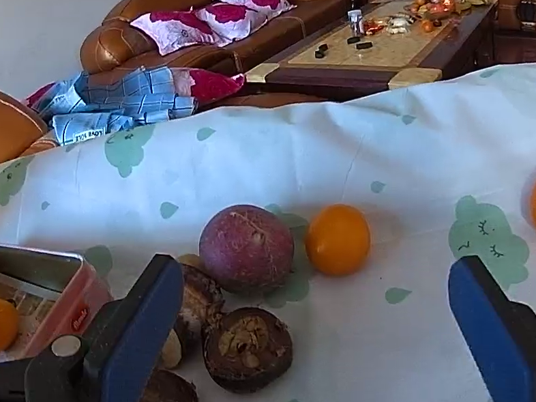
Input: To put the orange at (x=338, y=239) on the opposite side of the purple round fruit at (x=246, y=247) in the camera's view, should it be moved left or right?
Output: left
Input: Reading across the image the way English is read, which one comes later, the purple round fruit at (x=246, y=247) or the orange at (x=338, y=239)?
Output: the orange
